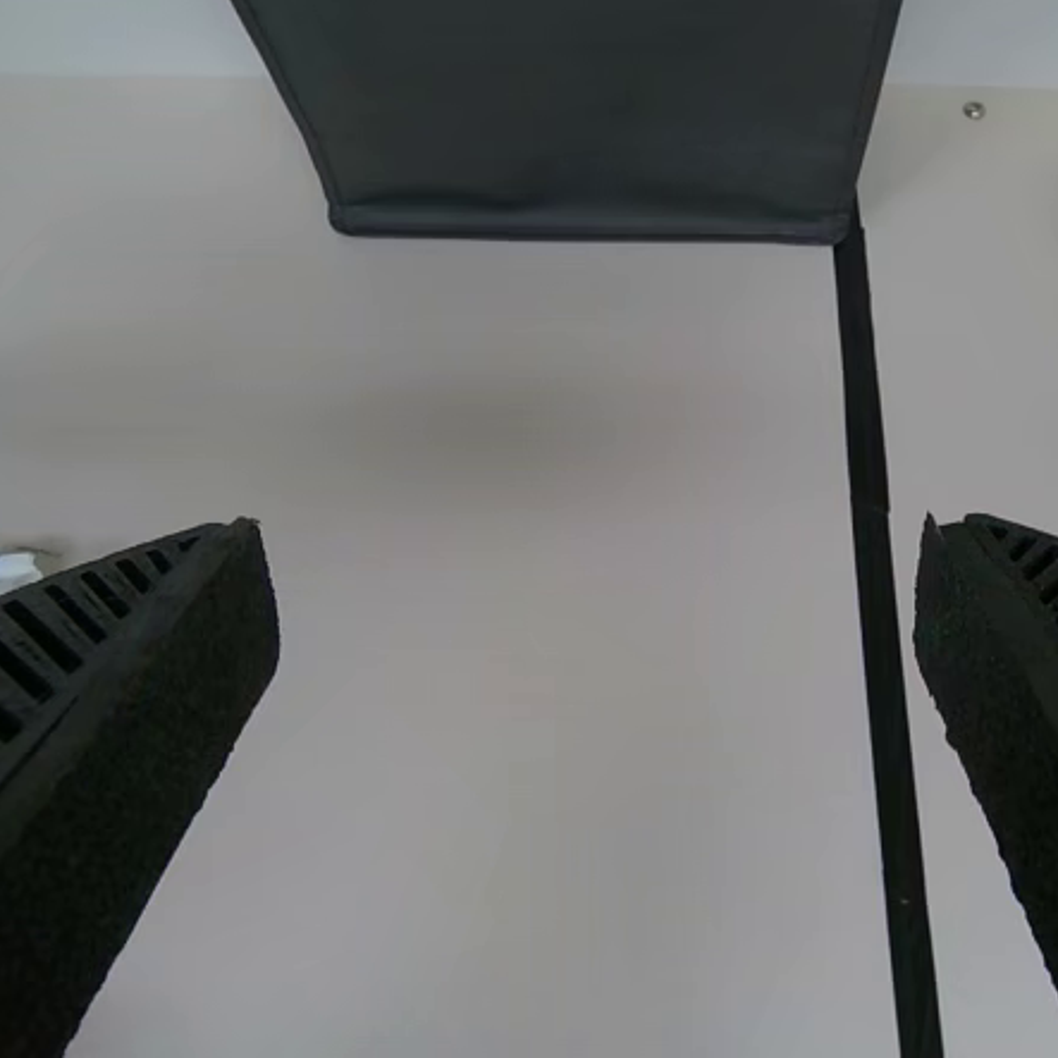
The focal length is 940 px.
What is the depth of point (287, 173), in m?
0.559
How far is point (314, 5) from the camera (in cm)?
40.9
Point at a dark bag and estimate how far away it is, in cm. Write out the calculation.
Location: (488, 72)
Opposite edges: (275, 77), (882, 77)
Size in the image = 882 - 275 = 607 px
Physical size ~ 29.0 cm
Depth = focal length * physical size / size in the image = 940 * 29.0 / 607 = 44.9 cm
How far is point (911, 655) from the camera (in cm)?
44.3
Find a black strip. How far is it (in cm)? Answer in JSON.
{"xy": [856, 306], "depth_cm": 52.4}
